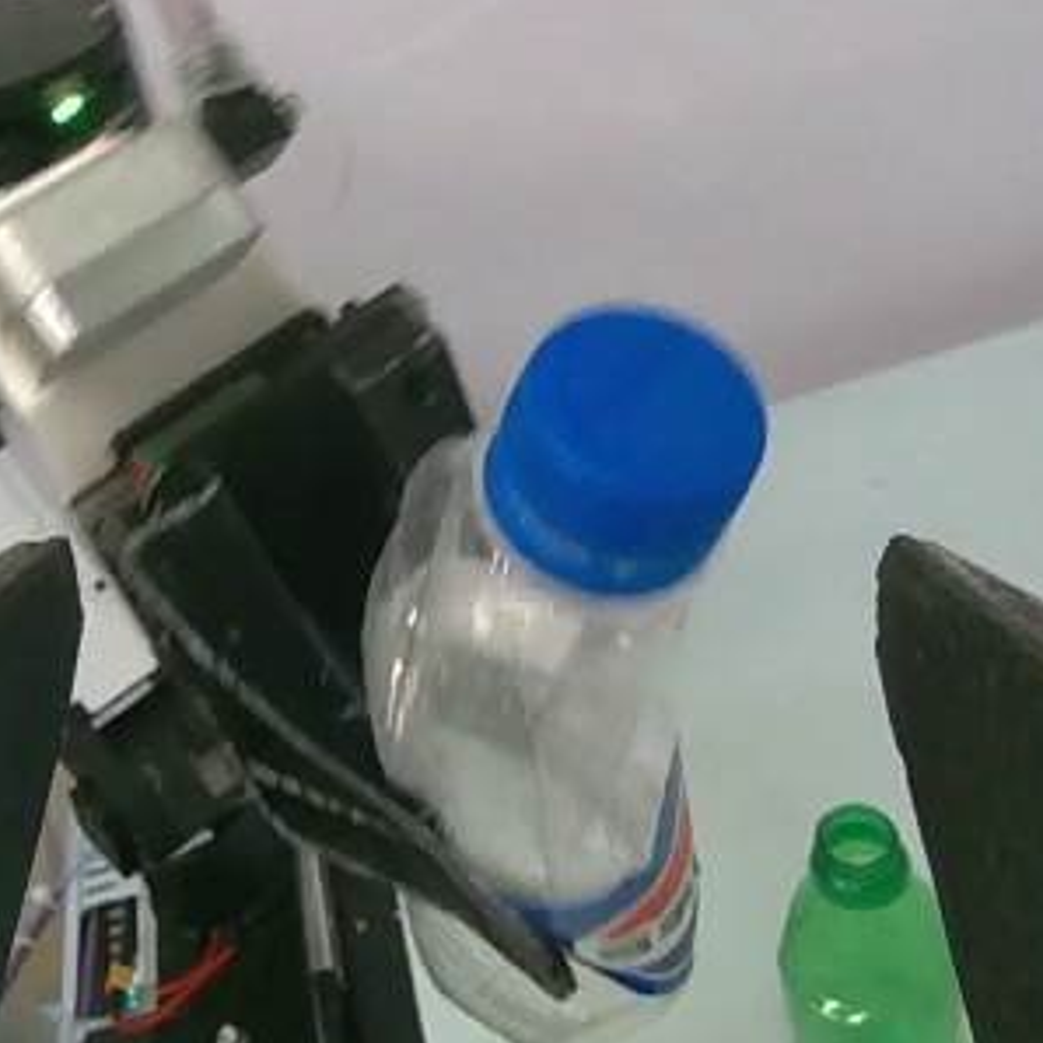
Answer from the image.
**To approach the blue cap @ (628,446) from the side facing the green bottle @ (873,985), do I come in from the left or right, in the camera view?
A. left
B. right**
B

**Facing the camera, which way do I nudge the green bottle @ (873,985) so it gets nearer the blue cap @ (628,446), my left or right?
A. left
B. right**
B

